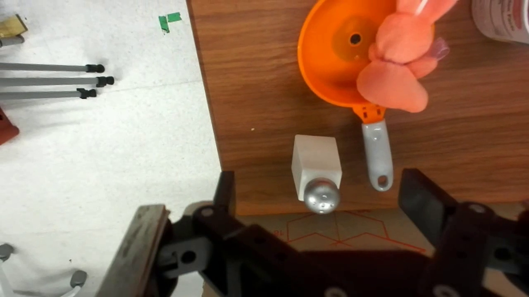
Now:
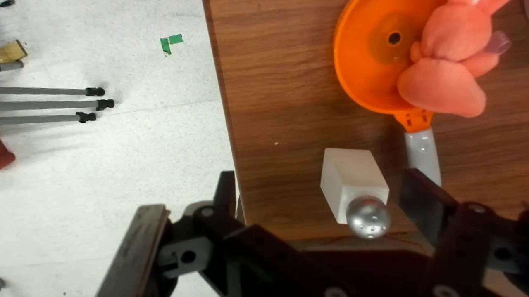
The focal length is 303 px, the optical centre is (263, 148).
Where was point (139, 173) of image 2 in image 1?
[138, 148]
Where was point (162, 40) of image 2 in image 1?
[160, 18]
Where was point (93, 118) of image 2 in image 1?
[94, 94]
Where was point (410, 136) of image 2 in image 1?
[366, 126]
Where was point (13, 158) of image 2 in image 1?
[17, 132]
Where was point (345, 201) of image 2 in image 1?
[304, 181]
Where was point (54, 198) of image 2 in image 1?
[58, 171]
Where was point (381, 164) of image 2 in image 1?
[345, 150]
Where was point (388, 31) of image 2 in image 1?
[350, 32]
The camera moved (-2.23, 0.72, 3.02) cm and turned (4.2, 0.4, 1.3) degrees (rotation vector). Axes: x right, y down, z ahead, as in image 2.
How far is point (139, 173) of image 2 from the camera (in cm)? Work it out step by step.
Match in image 1: (138, 148)
Lens distortion: small
Corrected for the turn = (138, 148) rotated by (-4.2, -0.4, -1.3) degrees = (135, 173)
Disparity in x = 135 - 139 = -4 px, too small to triangulate
Depth ≈ 110.0 cm
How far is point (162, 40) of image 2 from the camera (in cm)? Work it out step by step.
Match in image 1: (160, 18)
Lens distortion: small
Corrected for the turn = (160, 18) rotated by (-4.2, -0.4, -1.3) degrees = (158, 46)
Disparity in y = 46 - 40 = 6 px, too small to triangulate
Depth ≈ 92.7 cm
